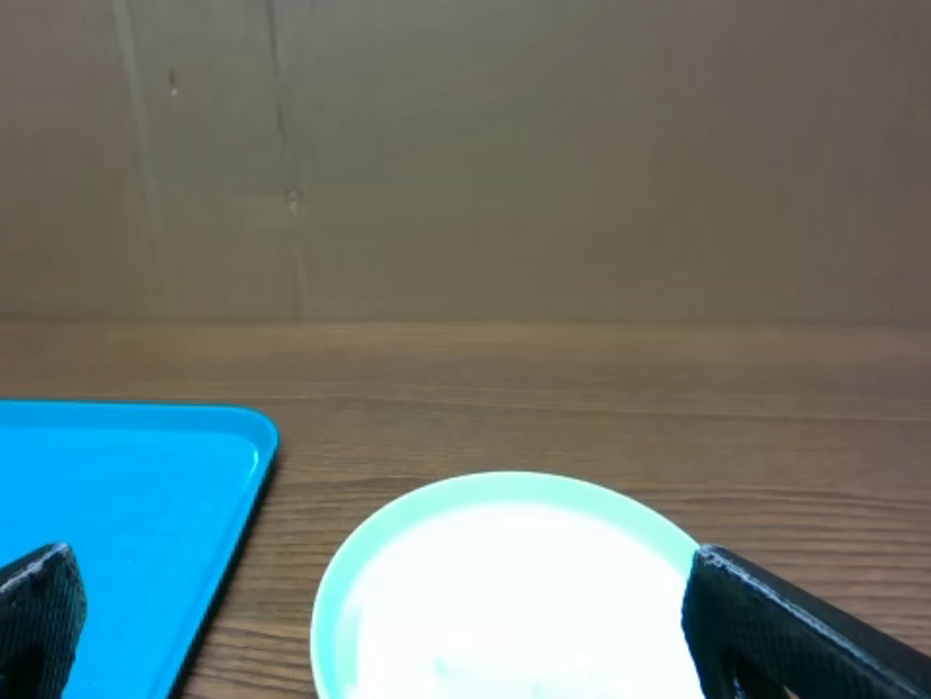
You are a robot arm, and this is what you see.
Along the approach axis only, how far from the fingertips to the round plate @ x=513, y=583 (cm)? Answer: 16.7 cm.
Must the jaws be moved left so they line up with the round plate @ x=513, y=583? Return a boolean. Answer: False
